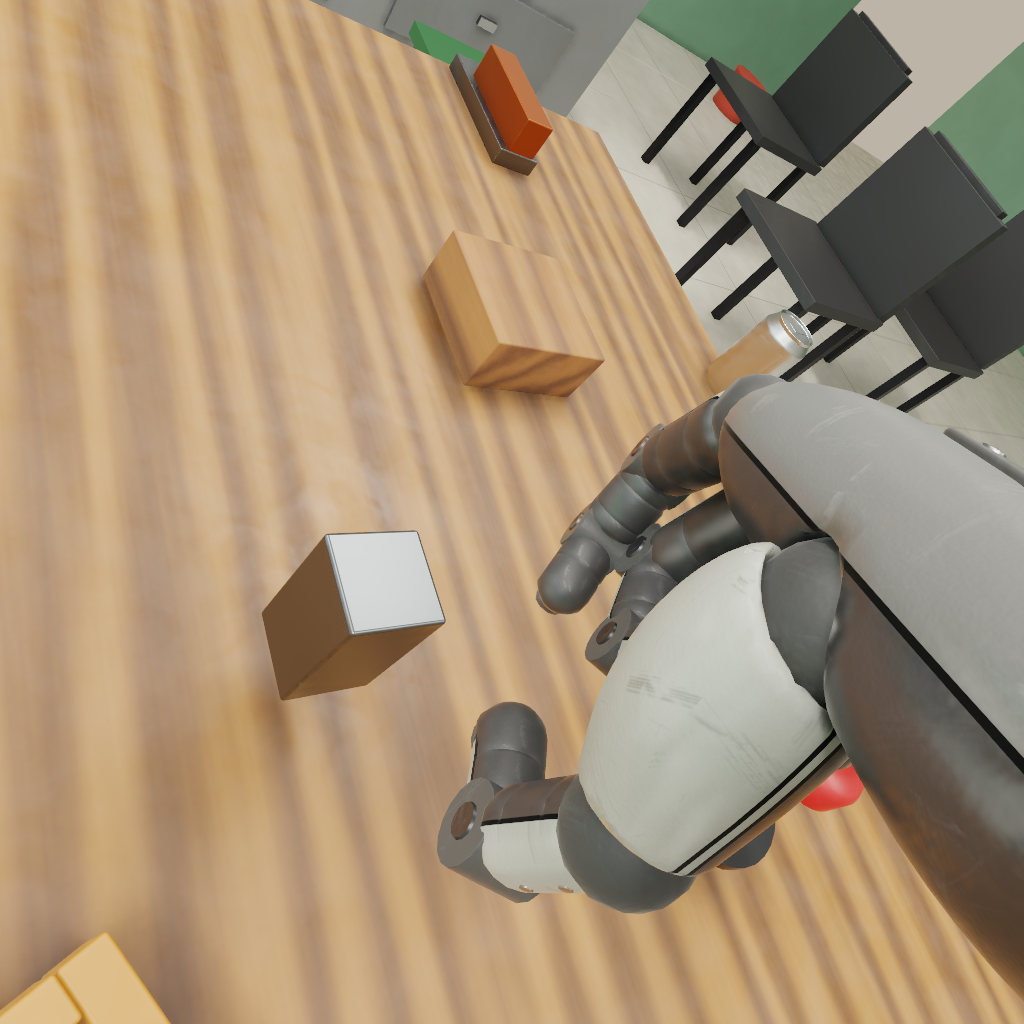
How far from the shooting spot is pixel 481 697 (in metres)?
0.500

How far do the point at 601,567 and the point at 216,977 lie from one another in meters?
0.315

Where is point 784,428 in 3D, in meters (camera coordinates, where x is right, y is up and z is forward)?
(0.034, 0.011, 0.093)

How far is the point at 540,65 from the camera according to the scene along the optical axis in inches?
106.26

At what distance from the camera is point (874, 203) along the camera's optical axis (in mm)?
2489

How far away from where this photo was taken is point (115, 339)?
18.81 inches

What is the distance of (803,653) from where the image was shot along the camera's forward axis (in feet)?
0.236

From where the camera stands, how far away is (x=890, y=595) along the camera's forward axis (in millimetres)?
64

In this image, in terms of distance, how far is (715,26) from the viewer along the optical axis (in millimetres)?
4813

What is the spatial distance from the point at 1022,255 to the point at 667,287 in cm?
263.5

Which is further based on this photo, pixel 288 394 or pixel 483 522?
pixel 483 522

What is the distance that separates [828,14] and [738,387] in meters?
6.321

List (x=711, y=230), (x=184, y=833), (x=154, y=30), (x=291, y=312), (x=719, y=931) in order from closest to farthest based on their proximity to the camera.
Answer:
1. (x=184, y=833)
2. (x=719, y=931)
3. (x=291, y=312)
4. (x=154, y=30)
5. (x=711, y=230)

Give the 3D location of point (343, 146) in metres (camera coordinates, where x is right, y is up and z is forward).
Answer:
(-0.168, 0.365, 0.735)

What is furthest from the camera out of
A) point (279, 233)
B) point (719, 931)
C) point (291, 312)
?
point (279, 233)

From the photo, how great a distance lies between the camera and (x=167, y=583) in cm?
41.8

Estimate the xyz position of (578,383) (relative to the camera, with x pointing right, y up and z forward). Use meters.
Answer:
(0.065, 0.125, 0.718)

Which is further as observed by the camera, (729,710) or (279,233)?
(279,233)

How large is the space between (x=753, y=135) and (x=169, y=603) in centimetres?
313.6

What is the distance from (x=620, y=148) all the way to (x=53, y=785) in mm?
3494

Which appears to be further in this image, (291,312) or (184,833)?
(291,312)

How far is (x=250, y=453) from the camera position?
49.3 cm

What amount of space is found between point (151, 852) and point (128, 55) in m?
0.630
